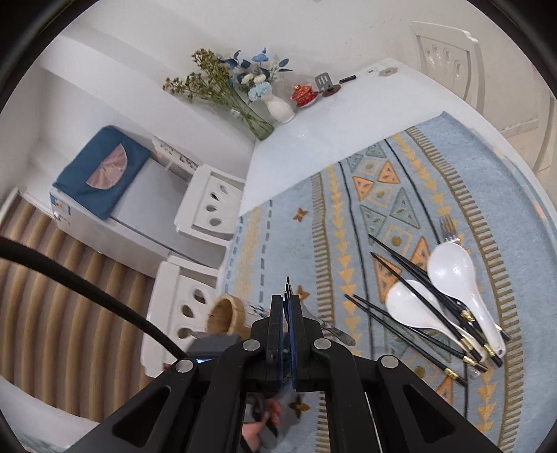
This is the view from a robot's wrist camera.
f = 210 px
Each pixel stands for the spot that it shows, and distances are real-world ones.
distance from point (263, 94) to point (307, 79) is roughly 23.1 cm
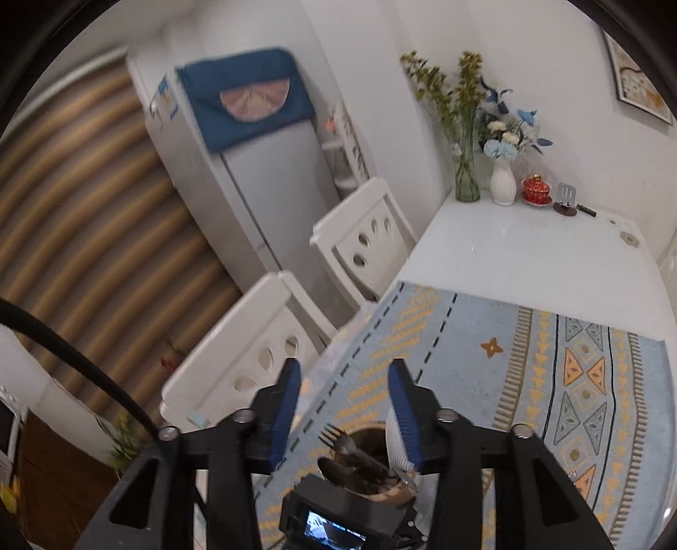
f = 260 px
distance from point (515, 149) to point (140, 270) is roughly 172.1 cm
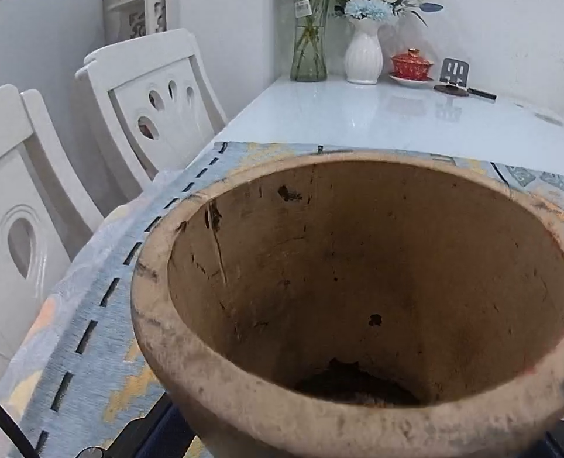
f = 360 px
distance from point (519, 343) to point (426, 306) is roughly 4.1 cm
